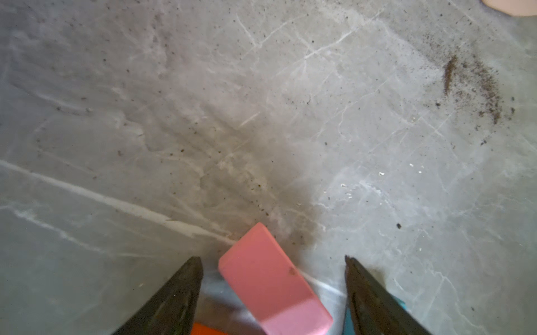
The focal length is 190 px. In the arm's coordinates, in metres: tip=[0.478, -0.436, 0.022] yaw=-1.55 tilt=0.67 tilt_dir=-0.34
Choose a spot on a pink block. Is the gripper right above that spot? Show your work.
Pink block: at (270, 281)
Spot straight below the gripper: (270, 267)
Offset right in the picture ≈ -0.003 m
Offset up in the picture ≈ -0.002 m
Picture right, in the arm's axes = (cos(yaw), sin(yaw)) = (cos(-1.55), sin(-1.55)) = (0.021, -1.000)
Picture up, in the arm's axes = (-sin(yaw), cos(yaw)) = (1.000, 0.021)
Move = offset right · picture right + offset up · picture up = -0.003 · (0.021, -1.000) + (-0.002) · (1.000, 0.021) = (-0.002, 0.003) m
New position = tip + move = (0.478, -0.436) + (-0.002, 0.003) = (0.476, -0.433) m
Length of the move = √((-0.002)² + 0.003²) = 0.004 m
Lined up (within 0.02 m)? 0.004 < 0.02, so yes
